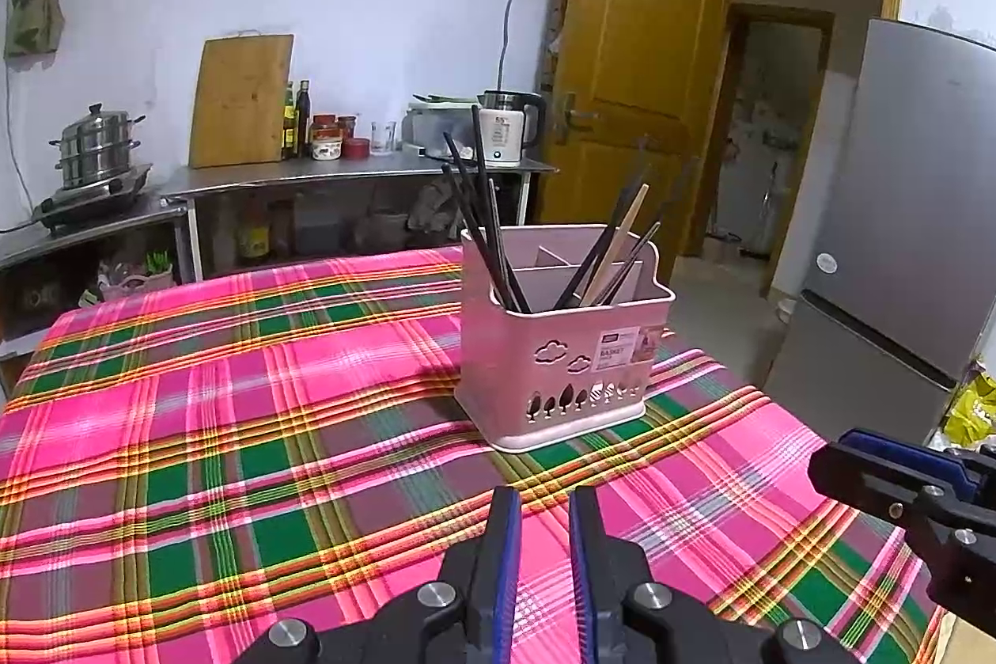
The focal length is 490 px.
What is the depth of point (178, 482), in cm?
26.1
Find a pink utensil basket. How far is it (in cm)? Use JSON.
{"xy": [548, 376], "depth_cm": 33.8}
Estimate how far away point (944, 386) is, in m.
0.843
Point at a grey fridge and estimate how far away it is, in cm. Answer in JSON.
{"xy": [922, 226], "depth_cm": 81.7}
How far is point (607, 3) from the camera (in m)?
1.315
